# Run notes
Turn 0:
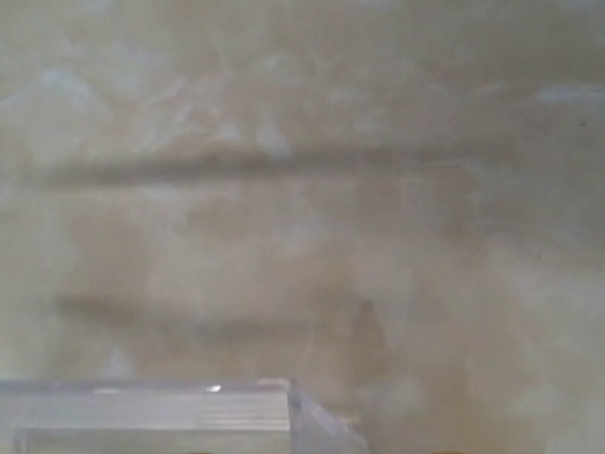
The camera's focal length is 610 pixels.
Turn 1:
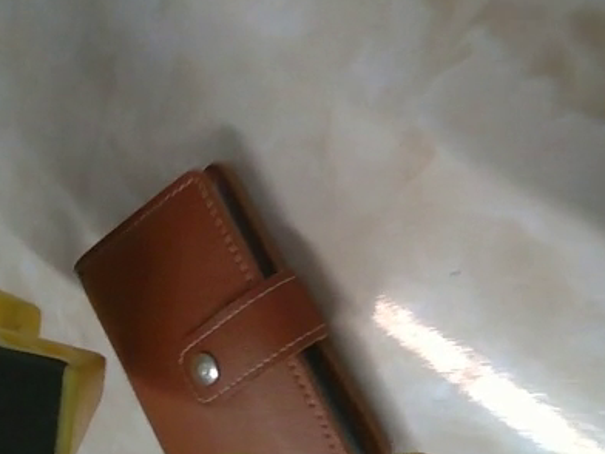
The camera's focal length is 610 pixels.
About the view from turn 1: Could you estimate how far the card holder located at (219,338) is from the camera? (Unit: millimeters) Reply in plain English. It's 169 mm away.
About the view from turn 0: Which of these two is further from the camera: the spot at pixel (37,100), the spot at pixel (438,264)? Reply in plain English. The spot at pixel (37,100) is further.
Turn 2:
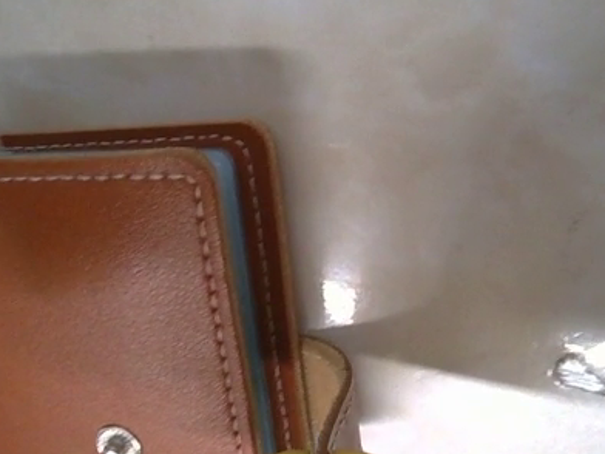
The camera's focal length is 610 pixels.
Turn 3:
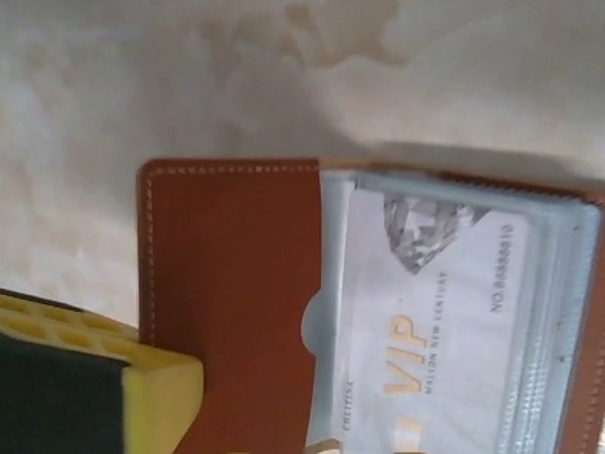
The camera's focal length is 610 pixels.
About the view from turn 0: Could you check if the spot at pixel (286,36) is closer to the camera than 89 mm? no
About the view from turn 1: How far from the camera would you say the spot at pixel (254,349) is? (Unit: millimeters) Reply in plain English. Maybe 165 mm.
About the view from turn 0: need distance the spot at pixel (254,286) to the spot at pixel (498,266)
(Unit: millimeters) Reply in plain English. ~68 mm
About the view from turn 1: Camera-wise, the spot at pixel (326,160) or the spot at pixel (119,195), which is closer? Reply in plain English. The spot at pixel (326,160) is nearer.
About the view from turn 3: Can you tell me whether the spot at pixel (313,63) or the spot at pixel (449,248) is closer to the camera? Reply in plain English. The spot at pixel (449,248), by the look of it.
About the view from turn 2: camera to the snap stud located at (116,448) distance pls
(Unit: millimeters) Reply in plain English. I'd estimate 111 mm.
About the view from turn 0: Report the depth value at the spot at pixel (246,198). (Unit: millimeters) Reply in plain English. 179 mm.
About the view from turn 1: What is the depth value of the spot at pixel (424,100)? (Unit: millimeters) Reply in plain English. The depth is 152 mm.
